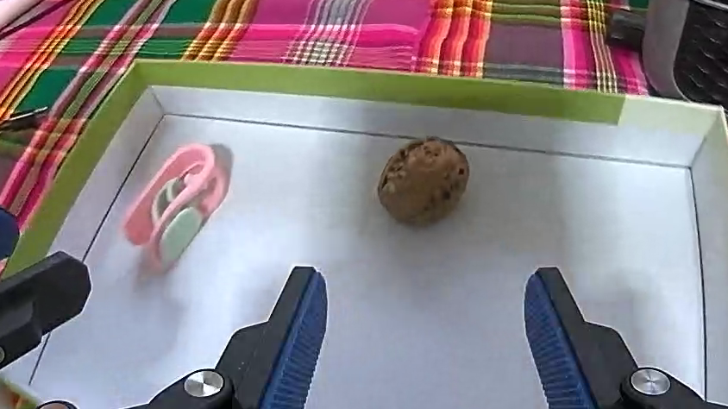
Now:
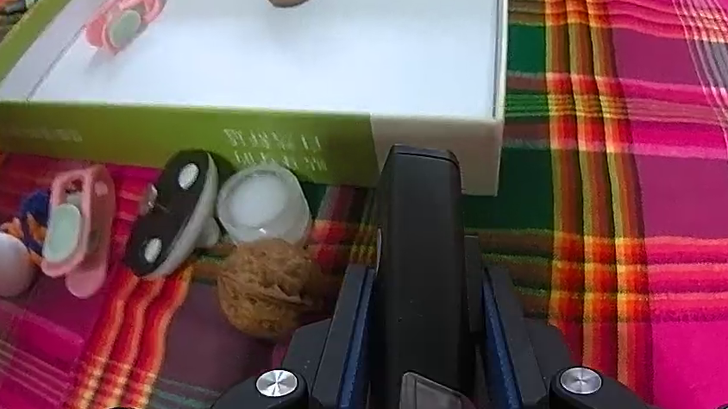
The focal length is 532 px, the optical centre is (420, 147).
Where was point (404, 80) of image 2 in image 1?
hidden
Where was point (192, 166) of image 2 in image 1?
out of view
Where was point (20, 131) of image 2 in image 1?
out of view
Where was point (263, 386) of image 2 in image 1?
on the gripper
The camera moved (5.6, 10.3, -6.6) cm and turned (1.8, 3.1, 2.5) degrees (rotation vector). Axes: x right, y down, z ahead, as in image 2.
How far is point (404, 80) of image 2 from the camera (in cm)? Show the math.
Match in image 1: hidden, so can't triangulate
Depth: about 21.1 cm
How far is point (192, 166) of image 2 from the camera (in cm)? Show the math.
Match in image 1: out of view, so can't triangulate
Depth: about 15.9 cm
